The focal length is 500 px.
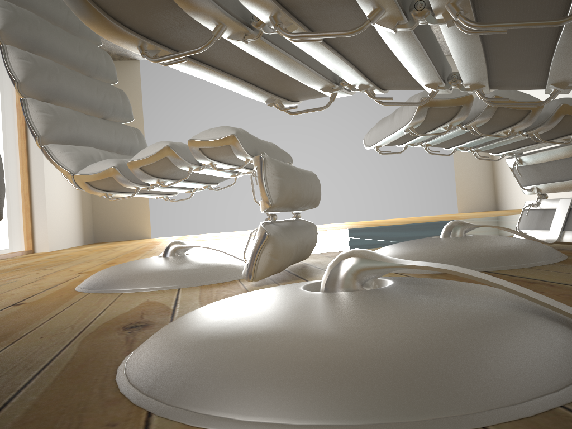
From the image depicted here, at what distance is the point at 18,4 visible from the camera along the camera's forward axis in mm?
1488

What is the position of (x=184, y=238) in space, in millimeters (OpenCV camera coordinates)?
(-1101, 425, 5376)

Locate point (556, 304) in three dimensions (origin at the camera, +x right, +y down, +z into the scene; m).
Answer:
(0.28, 0.11, 0.51)

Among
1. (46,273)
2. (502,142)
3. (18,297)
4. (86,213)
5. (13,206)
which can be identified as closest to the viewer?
(18,297)

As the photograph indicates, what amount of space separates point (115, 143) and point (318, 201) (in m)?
0.67

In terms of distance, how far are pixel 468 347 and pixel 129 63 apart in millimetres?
7054

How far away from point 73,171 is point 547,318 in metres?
1.12

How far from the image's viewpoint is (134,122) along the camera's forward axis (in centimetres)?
675

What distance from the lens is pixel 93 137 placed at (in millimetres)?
1469

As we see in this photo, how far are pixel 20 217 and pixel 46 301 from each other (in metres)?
3.56

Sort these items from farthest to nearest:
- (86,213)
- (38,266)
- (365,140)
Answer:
(86,213) > (38,266) > (365,140)

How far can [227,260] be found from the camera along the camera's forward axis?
55.3 inches

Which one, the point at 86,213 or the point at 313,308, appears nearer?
the point at 313,308

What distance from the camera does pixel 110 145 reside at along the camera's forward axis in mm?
1561

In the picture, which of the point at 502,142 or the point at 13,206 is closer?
the point at 502,142

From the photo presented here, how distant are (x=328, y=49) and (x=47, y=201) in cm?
462

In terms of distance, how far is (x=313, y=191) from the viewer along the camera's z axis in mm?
1444

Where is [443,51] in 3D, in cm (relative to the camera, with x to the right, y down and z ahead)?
(237, -223, 743)

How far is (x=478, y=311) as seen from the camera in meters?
0.48

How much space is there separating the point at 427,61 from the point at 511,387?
14.2 inches

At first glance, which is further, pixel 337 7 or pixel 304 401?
pixel 337 7

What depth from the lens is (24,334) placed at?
2.59ft

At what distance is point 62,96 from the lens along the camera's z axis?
146cm
